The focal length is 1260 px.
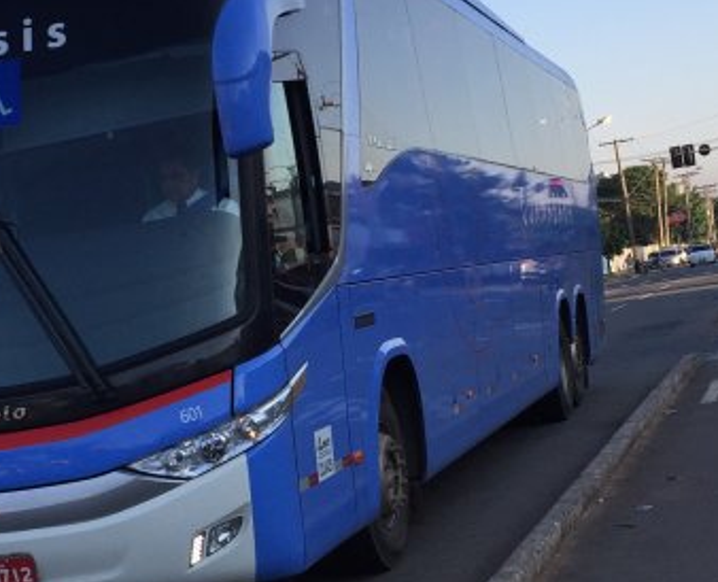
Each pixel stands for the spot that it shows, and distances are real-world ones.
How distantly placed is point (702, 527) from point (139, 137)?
419 cm

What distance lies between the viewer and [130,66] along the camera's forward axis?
213 inches

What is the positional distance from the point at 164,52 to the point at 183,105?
257 mm

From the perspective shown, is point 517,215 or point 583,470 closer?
point 583,470

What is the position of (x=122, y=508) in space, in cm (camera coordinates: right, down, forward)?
(-95, 87, 501)

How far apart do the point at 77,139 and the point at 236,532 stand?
70.6 inches

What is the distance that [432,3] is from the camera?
9.10 m

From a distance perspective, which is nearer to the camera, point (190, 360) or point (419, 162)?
point (190, 360)

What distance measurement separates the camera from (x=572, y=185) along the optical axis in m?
14.7

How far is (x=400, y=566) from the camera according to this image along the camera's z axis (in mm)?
7241

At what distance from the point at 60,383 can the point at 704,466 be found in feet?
19.4

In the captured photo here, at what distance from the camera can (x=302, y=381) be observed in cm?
560

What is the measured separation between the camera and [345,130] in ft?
21.3

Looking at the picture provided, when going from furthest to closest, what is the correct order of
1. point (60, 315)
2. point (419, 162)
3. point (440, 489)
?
point (440, 489) > point (419, 162) > point (60, 315)

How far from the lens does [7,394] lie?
5.05 metres

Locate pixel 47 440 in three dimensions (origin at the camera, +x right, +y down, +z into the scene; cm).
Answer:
(-125, 60, 500)

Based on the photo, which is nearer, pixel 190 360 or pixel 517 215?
pixel 190 360

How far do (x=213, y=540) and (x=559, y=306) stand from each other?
26.1ft

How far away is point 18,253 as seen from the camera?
5.14m

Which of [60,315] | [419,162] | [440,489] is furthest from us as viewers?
[440,489]

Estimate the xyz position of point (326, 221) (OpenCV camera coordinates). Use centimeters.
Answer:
(-16, -33, 597)

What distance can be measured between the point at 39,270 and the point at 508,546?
11.8ft

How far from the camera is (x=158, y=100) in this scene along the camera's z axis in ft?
17.7
